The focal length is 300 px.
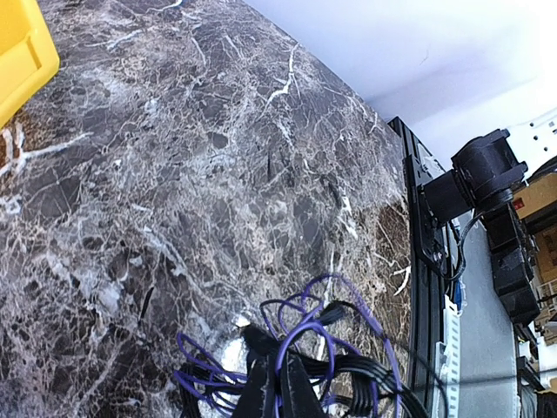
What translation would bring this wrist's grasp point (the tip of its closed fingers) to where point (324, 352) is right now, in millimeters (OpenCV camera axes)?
(33, 42, 92)

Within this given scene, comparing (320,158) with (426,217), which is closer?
(320,158)

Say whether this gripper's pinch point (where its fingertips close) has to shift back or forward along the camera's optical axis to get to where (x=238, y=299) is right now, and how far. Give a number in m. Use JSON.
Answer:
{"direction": "forward", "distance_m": 0.075}

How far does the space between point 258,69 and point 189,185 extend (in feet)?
0.585

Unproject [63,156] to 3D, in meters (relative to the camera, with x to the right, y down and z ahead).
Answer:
(-0.116, -0.030, 0.137)

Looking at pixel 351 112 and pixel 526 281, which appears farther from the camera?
pixel 526 281

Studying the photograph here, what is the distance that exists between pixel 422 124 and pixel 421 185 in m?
0.216

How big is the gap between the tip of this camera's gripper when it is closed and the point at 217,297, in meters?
0.075

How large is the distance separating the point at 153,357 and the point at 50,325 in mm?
52

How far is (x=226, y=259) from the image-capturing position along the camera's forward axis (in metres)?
0.175

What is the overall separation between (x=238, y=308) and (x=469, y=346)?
356 mm

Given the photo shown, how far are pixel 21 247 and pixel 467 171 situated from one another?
411mm

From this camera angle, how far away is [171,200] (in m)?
0.169

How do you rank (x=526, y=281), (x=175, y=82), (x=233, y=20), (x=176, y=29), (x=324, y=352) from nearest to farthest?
(x=324, y=352), (x=175, y=82), (x=176, y=29), (x=233, y=20), (x=526, y=281)

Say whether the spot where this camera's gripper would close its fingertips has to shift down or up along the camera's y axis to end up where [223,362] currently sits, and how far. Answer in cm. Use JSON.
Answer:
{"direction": "down", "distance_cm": 2.7}

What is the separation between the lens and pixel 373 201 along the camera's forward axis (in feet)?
1.018

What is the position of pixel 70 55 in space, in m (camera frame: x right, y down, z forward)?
(-0.146, -0.113, 0.163)

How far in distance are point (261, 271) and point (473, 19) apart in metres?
0.515

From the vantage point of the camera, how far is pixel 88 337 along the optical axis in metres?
0.110

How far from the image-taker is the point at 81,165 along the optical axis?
0.143 meters

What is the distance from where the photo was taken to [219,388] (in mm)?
128

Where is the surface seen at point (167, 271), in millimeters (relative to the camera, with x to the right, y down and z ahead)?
(-55, 32, 150)

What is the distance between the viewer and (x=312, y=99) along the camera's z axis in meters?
0.332

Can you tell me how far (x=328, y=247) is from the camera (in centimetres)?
23.3

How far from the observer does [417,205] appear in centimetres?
36.2

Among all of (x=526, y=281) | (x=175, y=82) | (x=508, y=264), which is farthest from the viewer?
(x=508, y=264)

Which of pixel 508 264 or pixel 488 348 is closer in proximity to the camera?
pixel 488 348
